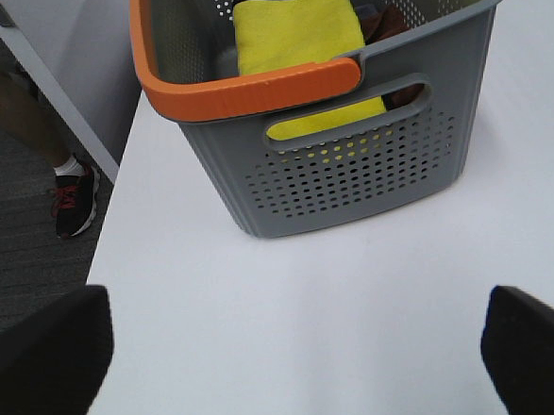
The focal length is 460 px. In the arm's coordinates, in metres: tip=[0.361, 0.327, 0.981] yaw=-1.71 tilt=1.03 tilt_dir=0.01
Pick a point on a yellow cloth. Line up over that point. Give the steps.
Yellow cloth: pixel (297, 32)
Spot straight below the gripper: below the picture
Offset right in the picture ~ -0.042 m
Offset up in the picture ~ 0.392 m
Picture right, in the arm's axes = (cos(yaw), sin(yaw)) = (cos(-1.71), sin(-1.71)) = (-0.139, -0.990)
Picture up, in the arm's axes = (-sin(yaw), cos(yaw)) = (0.990, -0.139)
Move = offset right * picture right + offset up * picture up = -0.042 * (-0.139, -0.990) + 0.392 * (0.990, -0.139) = (0.394, -0.013) m
Goal = tip + move = (0.361, 0.327) + (0.394, -0.013) = (0.755, 0.314) m
Length of the move = sqrt(0.394**2 + (-0.013)**2) = 0.394 m
Lined up already (within 0.02 m)? 0.394 >= 0.02, so no
